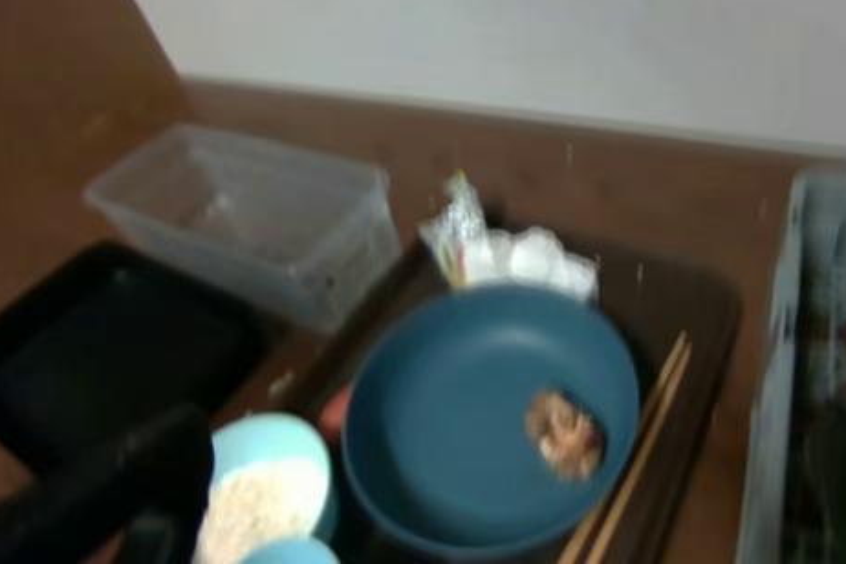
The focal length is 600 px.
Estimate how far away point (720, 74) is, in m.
0.591
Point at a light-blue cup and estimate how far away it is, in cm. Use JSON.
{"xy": [270, 436], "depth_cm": 41.5}
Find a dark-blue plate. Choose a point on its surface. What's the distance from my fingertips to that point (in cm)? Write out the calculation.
Where the fingertips would meet: at (509, 449), depth ≈ 9.5 cm
Dark-blue plate: at (462, 491), depth ≈ 40.4 cm
Forward = object depth - fingertip depth = 40.4 - 9.5 = 30.9 cm
Right of the fingertips ≈ -3.3 cm
Down from the fingertips ≈ 14.2 cm
Total distance = √(forward² + right² + down²) = √(30.9² + (-3.3)² + 14.2²) = 34.2 cm
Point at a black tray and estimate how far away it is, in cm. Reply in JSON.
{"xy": [123, 341], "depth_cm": 56.2}
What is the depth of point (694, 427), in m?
0.408
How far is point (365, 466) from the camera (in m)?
0.393
